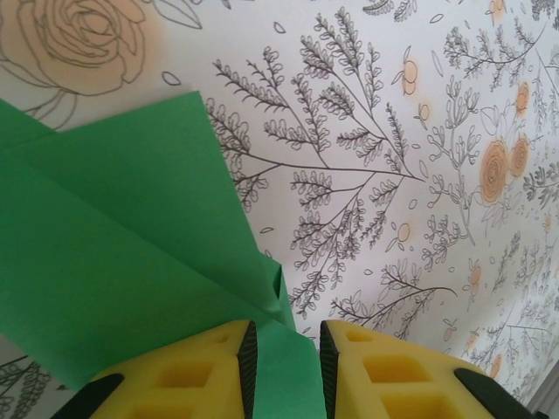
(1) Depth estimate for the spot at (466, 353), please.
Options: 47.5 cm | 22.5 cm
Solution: 22.5 cm
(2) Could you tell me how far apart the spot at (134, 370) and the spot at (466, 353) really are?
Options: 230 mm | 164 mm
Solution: 230 mm
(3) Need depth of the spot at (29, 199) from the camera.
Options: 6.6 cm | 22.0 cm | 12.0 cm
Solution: 6.6 cm
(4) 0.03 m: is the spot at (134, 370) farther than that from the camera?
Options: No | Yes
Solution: Yes
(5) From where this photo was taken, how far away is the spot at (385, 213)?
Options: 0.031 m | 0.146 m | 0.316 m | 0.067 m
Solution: 0.146 m
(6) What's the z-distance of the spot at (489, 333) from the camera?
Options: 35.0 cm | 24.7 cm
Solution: 24.7 cm
